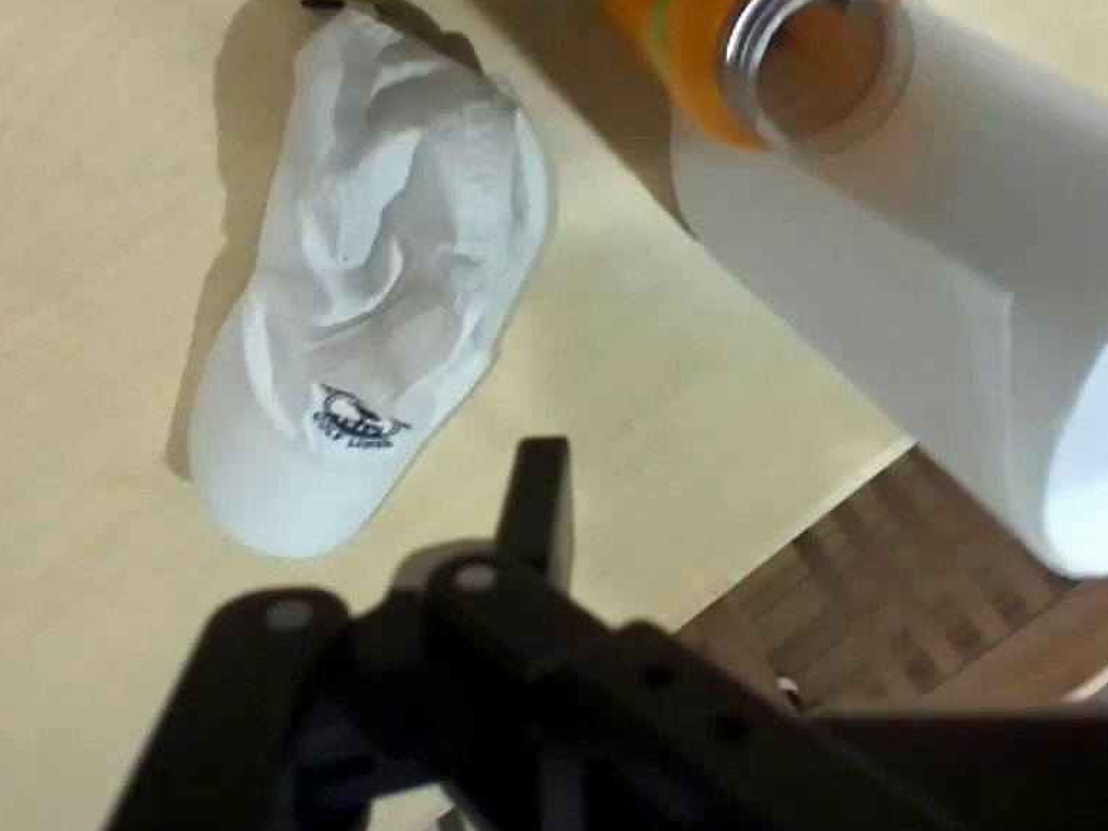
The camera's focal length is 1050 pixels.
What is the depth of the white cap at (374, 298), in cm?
48.3
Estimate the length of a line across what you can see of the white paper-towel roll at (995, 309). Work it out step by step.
True span: about 13.5 cm
Edges: (926, 447), (1101, 102)
Span in the image = sqrt((1101 - 926)^2 + (447 - 102)^2) = 387 px
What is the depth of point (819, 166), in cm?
40.5
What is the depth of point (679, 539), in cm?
72.5
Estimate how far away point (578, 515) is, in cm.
67.9
